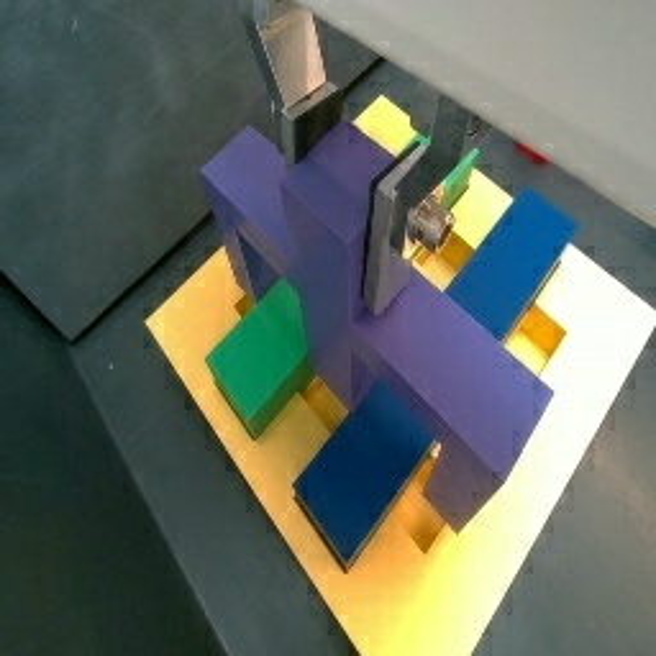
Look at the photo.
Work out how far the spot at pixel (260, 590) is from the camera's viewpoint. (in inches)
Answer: About 9.7in
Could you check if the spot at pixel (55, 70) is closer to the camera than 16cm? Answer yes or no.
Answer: No
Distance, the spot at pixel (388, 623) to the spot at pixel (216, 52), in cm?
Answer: About 34.5cm
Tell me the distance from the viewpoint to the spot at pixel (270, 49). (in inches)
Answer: About 4.7in
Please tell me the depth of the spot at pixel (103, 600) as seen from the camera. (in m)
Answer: About 0.193m
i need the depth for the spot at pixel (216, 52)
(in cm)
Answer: About 34.2cm
